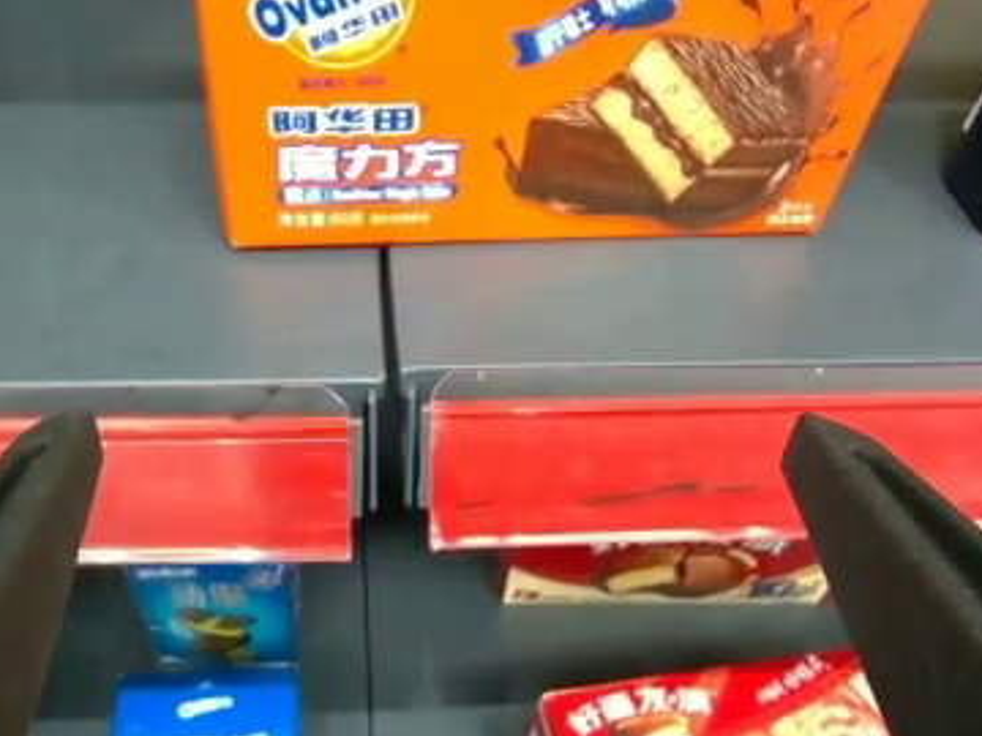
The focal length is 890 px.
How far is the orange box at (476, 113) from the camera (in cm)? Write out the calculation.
True size ≈ 17.9 cm
Edge pixels: (211, 113), (874, 113)
Size in the image = 874 - 211 = 663 px
Distance from the camera = focal length · true size / size in the image = 890 · 17.9 / 663 = 24.0 cm
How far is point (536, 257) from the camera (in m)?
0.26
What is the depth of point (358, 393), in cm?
23.5
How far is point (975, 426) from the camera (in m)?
0.24
